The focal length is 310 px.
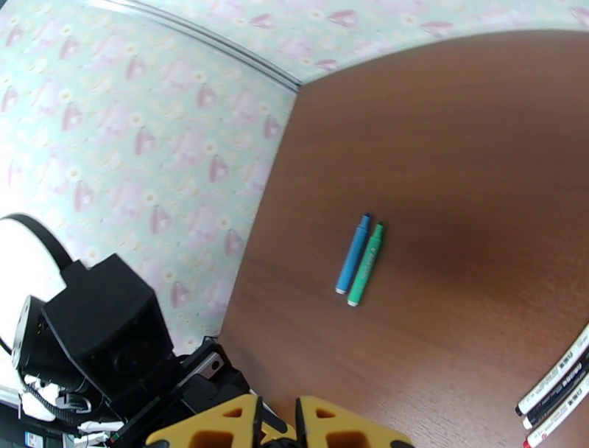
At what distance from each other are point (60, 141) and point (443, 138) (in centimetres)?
73.1

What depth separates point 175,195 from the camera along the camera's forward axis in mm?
681

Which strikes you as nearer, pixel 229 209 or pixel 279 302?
pixel 279 302

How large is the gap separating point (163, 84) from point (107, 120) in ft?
0.515

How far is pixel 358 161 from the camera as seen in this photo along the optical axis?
19.33 inches

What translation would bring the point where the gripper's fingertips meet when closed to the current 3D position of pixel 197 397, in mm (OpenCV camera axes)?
(-48, 27, 50)

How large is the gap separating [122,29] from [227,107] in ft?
1.195

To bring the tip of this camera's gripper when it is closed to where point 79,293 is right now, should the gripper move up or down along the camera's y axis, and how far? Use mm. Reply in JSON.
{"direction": "up", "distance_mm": 32}

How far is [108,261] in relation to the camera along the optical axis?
10.8 centimetres

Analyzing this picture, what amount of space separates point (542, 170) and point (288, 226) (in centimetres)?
46.5

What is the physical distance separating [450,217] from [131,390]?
0.362 m

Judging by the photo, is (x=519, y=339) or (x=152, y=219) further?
(x=152, y=219)

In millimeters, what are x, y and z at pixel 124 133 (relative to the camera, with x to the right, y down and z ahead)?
(-363, -256, 587)

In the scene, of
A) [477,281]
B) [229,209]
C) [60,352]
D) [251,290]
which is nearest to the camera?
[60,352]

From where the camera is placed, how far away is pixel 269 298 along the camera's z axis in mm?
596

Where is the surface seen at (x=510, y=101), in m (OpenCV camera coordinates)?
(0.290, -0.189, 0.279)

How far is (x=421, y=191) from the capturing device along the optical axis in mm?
380

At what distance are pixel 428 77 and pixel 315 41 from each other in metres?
0.302

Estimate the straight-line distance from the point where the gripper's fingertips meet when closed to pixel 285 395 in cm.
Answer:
44.2

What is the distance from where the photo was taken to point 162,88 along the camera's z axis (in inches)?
23.98

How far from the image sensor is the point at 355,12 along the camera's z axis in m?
0.441

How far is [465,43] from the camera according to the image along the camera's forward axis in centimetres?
34.3

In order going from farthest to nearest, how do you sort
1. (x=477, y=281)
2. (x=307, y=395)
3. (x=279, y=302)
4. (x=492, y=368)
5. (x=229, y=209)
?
1. (x=229, y=209)
2. (x=279, y=302)
3. (x=307, y=395)
4. (x=477, y=281)
5. (x=492, y=368)

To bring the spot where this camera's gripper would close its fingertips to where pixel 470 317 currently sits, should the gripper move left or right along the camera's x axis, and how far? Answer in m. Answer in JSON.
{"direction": "right", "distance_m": 0.197}

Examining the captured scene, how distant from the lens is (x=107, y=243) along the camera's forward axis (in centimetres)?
61.1

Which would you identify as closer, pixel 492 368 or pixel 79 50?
pixel 492 368

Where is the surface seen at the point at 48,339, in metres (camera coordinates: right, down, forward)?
(-0.156, 0.060, 0.149)
